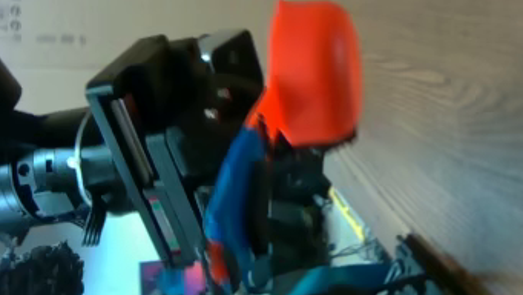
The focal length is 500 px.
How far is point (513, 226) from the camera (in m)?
0.420
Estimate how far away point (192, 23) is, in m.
0.872
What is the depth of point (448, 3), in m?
0.521
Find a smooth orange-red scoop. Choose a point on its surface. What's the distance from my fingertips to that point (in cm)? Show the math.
Where the fingertips would meet: pixel (323, 274), depth ≈ 9.5 cm
Smooth orange-red scoop: pixel (309, 106), depth ≈ 19.6 cm
Ahead = object depth − fingertip depth = 19.6 − 9.5 = 10.1 cm
Right of the fingertips ≈ -0.6 cm
Down from the fingertips ≈ -2.9 cm
Total distance = √(ahead² + right² + down²) = √(10.1² + (-0.6)² + (-2.9)²) = 10.5 cm
